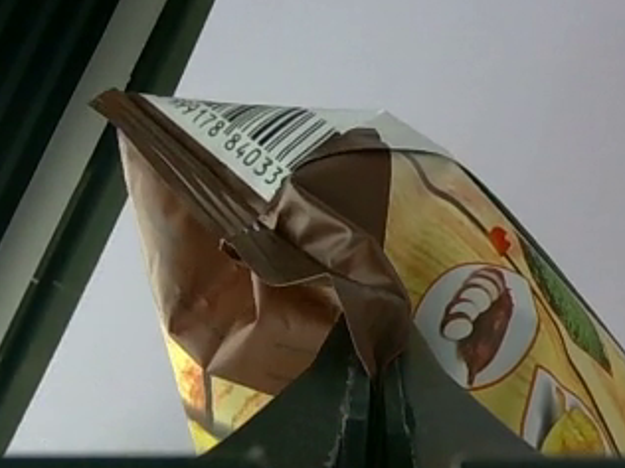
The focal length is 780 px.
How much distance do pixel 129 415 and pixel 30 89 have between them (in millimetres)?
1786

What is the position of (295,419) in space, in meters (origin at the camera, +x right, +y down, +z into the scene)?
(-0.002, 0.022, 0.093)

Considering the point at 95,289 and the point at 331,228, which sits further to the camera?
the point at 95,289

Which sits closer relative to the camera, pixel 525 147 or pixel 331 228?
pixel 331 228

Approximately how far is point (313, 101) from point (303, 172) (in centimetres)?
71.5

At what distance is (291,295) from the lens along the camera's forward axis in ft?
0.447

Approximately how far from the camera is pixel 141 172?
0.490ft

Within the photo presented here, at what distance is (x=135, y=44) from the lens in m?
2.518

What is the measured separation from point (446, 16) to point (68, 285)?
2017 mm

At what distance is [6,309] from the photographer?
2532mm

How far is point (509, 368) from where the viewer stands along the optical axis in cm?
14.3

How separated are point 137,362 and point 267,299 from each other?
2.474ft

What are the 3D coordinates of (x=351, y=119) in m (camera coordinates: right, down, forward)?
(0.008, -0.024, 0.161)

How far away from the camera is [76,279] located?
2558 mm

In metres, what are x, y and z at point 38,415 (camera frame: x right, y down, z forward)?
(-0.299, 0.200, 0.881)

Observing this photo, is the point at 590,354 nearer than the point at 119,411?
Yes

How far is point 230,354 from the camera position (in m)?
0.146

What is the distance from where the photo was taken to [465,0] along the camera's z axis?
812 millimetres

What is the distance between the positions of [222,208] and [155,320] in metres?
0.748

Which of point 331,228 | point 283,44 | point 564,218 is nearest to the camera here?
point 331,228

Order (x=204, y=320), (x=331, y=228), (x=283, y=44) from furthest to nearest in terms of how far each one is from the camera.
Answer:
1. (x=283, y=44)
2. (x=204, y=320)
3. (x=331, y=228)

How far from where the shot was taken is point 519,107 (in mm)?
787

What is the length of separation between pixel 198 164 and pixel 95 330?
0.773 meters
